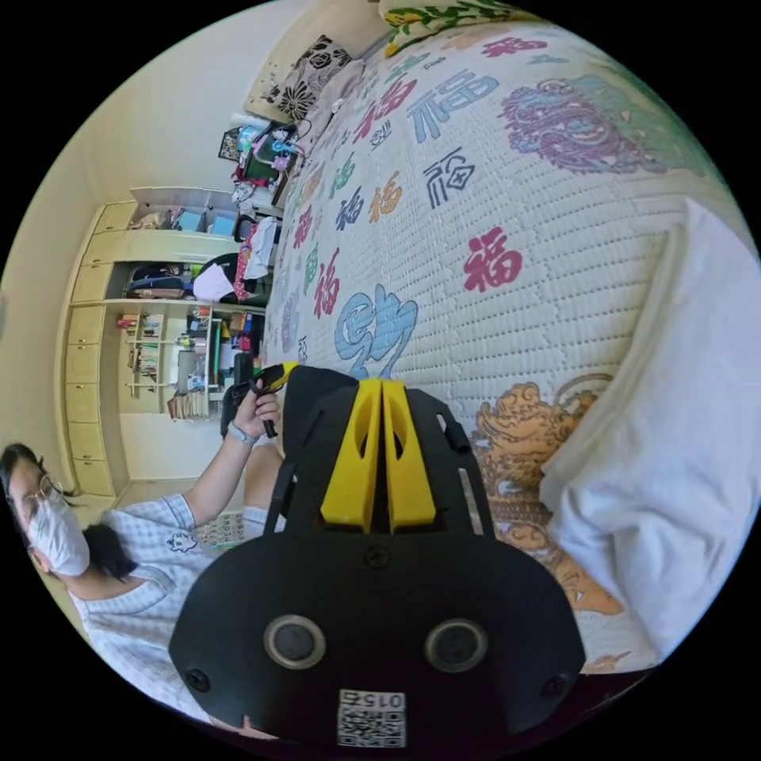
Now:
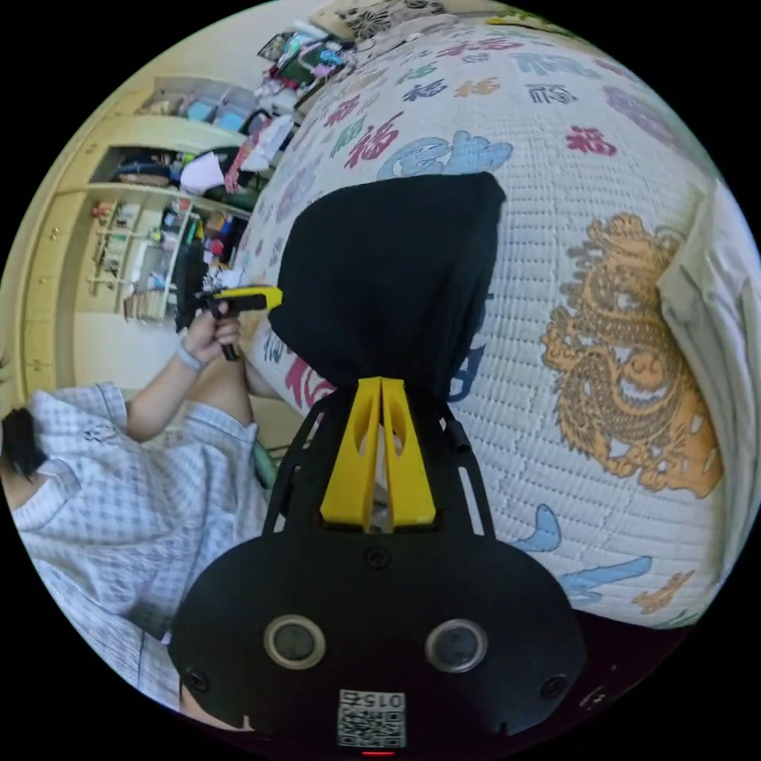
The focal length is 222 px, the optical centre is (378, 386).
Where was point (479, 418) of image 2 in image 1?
hidden
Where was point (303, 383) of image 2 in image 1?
hidden
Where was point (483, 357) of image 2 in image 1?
hidden
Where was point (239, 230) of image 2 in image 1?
[260, 325]
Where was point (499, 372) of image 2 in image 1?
hidden
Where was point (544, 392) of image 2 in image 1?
hidden
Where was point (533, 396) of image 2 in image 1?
hidden
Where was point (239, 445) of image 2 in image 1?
hidden
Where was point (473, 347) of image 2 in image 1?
hidden
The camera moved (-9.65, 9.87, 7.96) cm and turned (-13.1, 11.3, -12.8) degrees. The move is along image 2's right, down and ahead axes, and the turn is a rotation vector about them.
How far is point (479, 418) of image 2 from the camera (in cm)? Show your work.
In image 1: hidden, so can't triangulate
Estimated depth ≈ 13.8 cm
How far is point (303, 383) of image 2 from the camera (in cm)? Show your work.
In image 1: hidden, so can't triangulate
Estimated depth ≈ 29.4 cm
